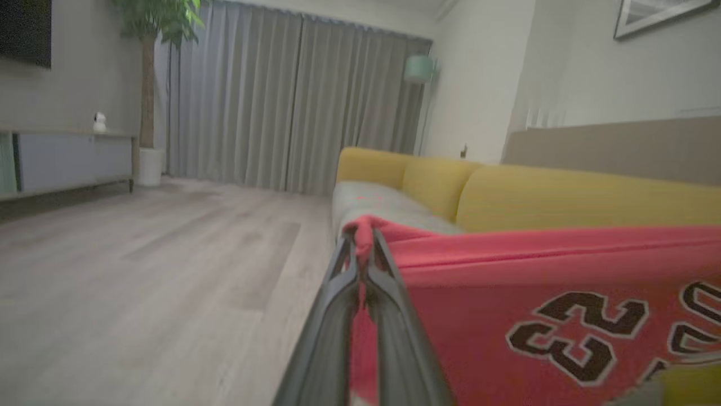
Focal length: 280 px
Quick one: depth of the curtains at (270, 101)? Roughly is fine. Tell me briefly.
Estimated at 3.2 m.
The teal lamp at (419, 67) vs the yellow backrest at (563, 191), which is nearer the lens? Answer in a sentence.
The yellow backrest is nearer the lens.
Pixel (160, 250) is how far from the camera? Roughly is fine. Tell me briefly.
1.3 m from the camera.
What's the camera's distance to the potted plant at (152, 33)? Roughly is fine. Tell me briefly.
2.3 m or so.
